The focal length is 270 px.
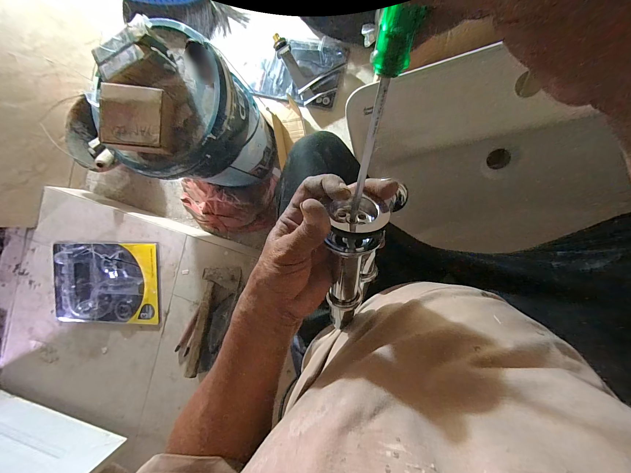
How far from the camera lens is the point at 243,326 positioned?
0.872 feet

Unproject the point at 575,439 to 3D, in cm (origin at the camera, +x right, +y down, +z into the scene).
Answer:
(15.3, 11.9, 15.7)

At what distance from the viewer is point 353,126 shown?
48.9 cm

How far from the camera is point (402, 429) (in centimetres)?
18.2

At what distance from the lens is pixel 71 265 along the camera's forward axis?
2.876 feet

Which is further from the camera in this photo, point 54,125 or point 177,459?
point 54,125

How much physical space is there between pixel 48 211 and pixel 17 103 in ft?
1.135

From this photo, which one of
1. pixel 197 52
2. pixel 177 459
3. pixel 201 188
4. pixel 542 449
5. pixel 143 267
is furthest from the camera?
pixel 201 188

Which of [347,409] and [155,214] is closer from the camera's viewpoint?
[347,409]

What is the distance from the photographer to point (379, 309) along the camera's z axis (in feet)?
1.033

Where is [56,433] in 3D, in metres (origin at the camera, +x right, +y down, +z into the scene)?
(-0.806, 0.612, 0.829)

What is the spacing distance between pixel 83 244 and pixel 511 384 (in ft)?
3.835

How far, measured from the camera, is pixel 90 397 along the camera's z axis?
2.962 ft

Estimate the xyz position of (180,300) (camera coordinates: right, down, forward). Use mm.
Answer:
(-426, 200, 838)

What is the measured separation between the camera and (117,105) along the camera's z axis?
50.4 centimetres

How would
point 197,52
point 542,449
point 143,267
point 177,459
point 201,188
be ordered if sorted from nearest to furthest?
point 542,449 → point 177,459 → point 197,52 → point 143,267 → point 201,188

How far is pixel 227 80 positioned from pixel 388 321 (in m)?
0.541

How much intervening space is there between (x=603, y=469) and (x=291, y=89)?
36.71 inches

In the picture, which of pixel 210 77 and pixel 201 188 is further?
pixel 201 188

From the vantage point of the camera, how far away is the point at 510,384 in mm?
201

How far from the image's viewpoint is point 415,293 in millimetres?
316

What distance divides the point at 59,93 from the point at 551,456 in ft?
4.534

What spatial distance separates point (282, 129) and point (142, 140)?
461mm
